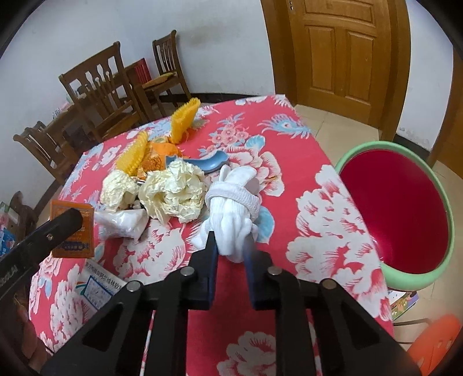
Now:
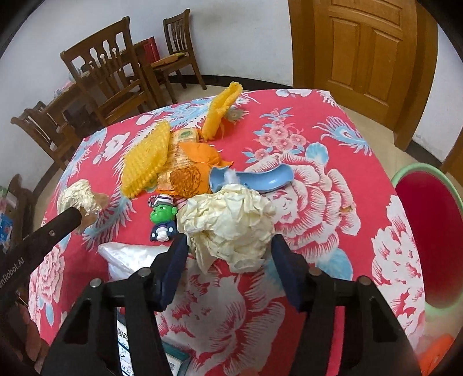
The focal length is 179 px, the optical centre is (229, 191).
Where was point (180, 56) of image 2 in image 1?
[170, 76]
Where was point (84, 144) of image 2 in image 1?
[84, 157]
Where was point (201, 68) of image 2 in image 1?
[190, 87]
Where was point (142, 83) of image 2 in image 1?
[134, 104]
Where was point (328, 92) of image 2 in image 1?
[283, 96]
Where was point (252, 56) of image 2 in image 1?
[236, 72]
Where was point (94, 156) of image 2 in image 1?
[93, 165]
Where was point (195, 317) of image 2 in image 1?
[151, 259]
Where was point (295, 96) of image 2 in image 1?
[250, 103]
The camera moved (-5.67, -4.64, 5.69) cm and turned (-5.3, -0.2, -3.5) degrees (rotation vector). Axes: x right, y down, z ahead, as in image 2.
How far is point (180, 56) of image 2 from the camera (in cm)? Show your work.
Match in image 1: (170, 76)
Lens distortion: too large to triangulate
Depth ~ 129.4 cm
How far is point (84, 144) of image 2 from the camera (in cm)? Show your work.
Match in image 1: (84, 157)
Lens distortion: too large to triangulate
Depth ~ 32.1 cm
